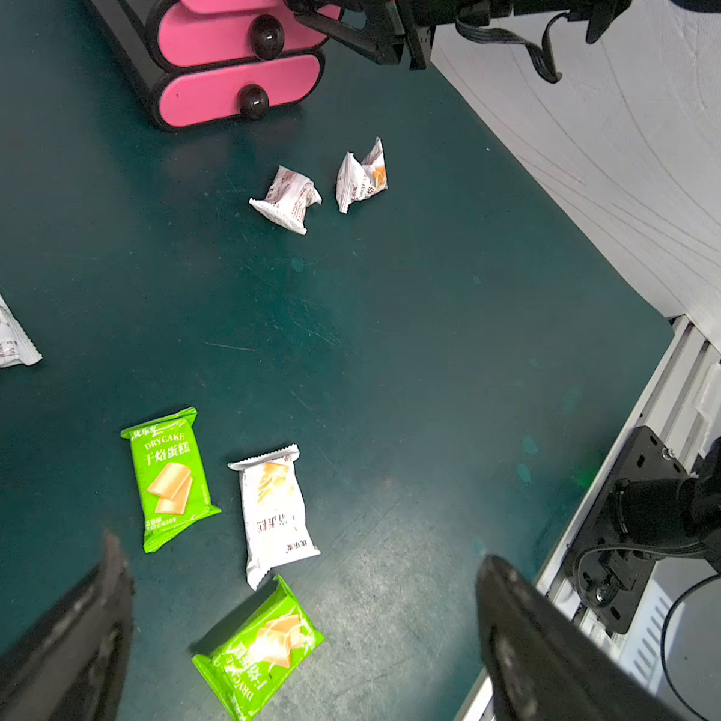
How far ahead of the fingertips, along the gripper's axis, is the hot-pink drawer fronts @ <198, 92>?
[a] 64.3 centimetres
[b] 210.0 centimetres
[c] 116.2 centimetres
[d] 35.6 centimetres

d

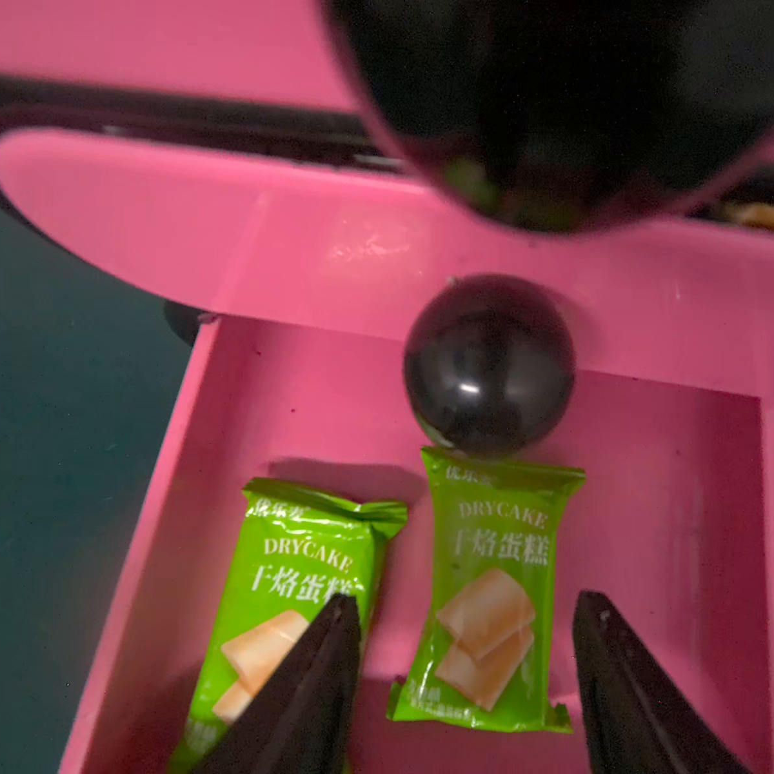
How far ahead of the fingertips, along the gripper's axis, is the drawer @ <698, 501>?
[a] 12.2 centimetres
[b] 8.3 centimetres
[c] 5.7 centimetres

c

